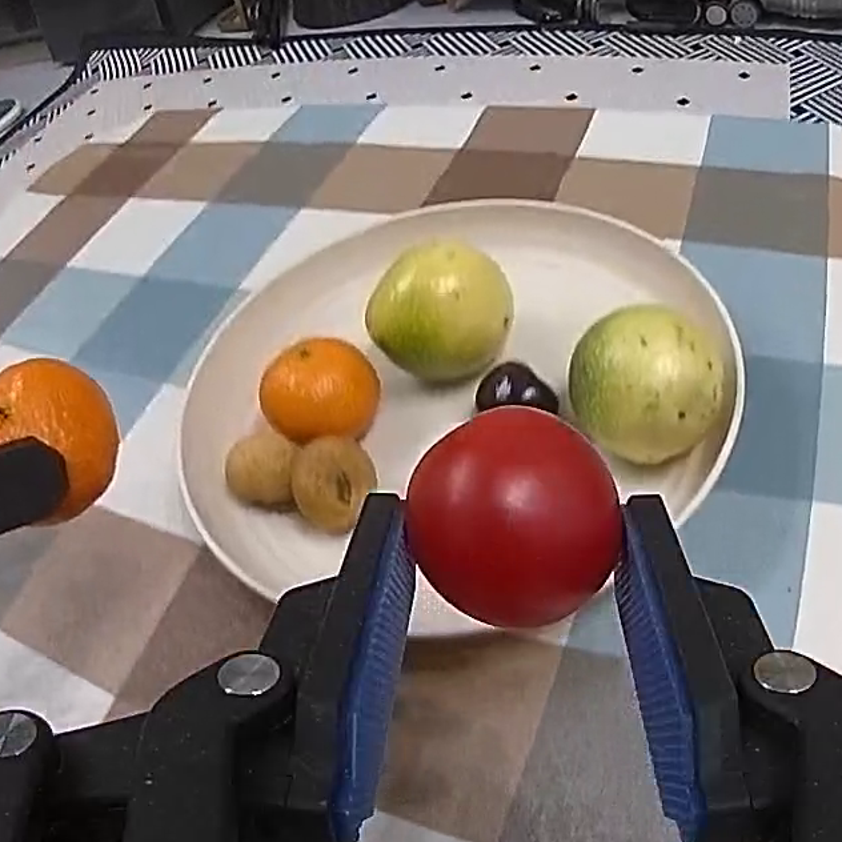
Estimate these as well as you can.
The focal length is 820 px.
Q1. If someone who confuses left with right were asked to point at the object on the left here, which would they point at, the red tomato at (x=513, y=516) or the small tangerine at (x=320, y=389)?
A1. The red tomato

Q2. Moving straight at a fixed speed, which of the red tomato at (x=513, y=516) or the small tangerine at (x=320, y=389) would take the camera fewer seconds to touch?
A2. The red tomato

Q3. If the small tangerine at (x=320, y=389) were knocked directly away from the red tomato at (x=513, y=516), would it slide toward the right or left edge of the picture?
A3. Left

